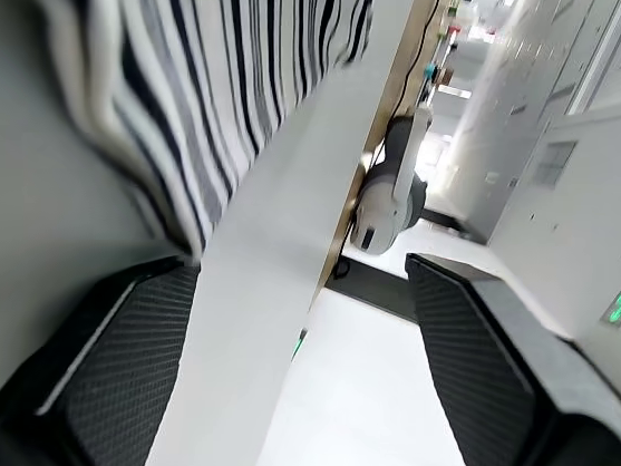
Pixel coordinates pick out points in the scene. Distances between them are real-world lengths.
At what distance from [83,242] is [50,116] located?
0.025m

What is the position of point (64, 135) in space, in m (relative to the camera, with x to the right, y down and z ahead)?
(-0.045, -0.018, 0.062)

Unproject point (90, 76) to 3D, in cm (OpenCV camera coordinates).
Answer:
(-4.0, -2.9, 6.3)

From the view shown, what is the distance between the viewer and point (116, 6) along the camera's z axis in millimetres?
62

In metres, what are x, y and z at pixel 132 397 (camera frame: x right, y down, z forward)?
(-0.036, 0.033, 0.067)

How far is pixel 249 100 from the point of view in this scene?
0.362 ft

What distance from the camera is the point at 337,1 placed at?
14.4 cm

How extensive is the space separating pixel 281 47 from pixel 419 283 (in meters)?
0.092

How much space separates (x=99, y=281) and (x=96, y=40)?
4.8 centimetres

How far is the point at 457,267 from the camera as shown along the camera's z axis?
3.14 inches

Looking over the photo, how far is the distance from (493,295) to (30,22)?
9.1 cm

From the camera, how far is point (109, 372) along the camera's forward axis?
0.061m

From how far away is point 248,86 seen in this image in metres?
0.107

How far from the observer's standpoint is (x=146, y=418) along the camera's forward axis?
0.238 feet

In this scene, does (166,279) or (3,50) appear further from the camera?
(166,279)

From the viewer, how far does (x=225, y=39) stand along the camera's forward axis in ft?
0.294

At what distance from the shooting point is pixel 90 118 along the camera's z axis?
0.215ft

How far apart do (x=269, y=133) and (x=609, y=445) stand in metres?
0.126

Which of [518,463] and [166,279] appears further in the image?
[166,279]

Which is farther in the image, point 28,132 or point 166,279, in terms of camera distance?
point 166,279

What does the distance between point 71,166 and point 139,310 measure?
0.101ft
